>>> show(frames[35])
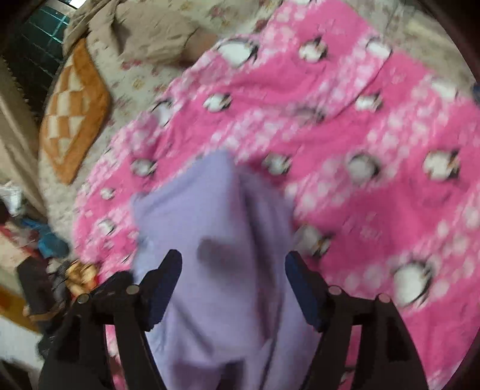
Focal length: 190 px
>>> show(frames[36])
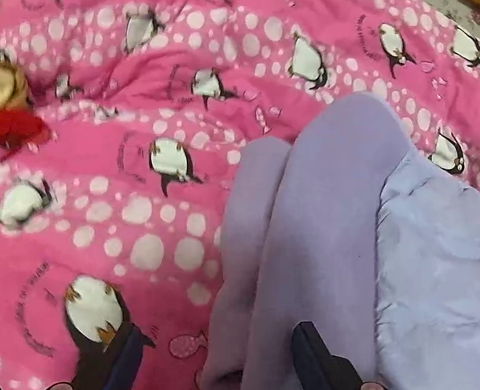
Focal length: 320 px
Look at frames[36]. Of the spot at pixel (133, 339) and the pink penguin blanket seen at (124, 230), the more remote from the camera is the pink penguin blanket seen at (124, 230).
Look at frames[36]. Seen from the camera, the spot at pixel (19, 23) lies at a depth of 9.3 inches.
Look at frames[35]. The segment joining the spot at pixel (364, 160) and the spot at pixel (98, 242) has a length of 26.7 inches.
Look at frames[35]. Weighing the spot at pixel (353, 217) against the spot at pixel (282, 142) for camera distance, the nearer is the spot at pixel (353, 217).
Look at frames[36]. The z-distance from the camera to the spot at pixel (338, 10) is 11.0 inches.
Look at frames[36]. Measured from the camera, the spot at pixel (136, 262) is 6.5 inches away.
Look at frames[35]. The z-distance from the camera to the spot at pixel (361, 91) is 6.6 inches.
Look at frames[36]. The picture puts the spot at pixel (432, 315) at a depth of 4.8 inches.
